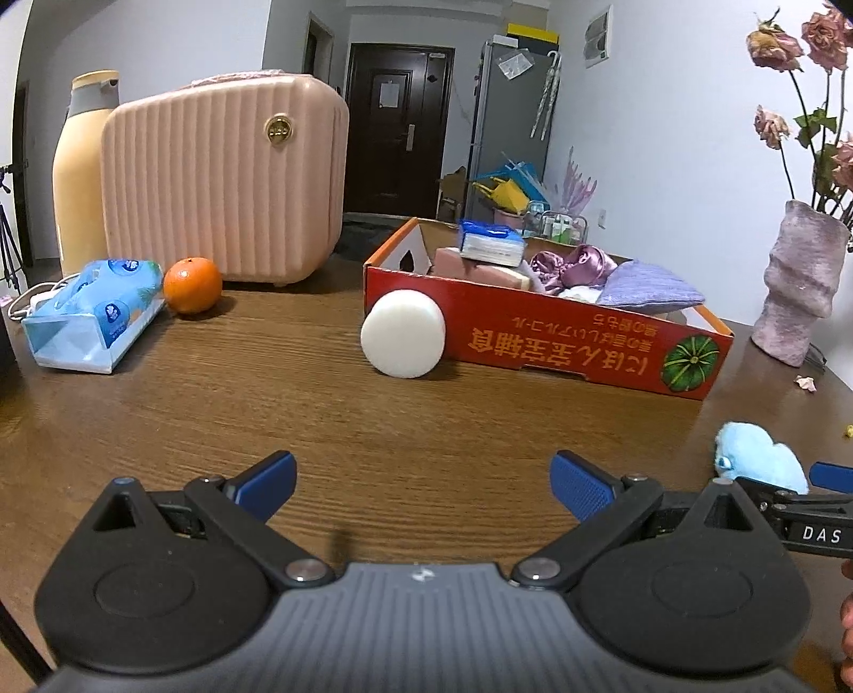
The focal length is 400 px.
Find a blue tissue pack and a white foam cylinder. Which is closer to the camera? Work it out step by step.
Blue tissue pack: at (496, 244), depth ≈ 32.5 cm
White foam cylinder: at (404, 325), depth ≈ 28.1 cm
Compare the depths: 28.1 < 32.5
Closer: white foam cylinder
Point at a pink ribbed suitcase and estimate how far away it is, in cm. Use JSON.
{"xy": [226, 169], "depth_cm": 34.6}
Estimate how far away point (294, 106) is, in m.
0.32
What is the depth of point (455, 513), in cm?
19.7
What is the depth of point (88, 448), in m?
0.19
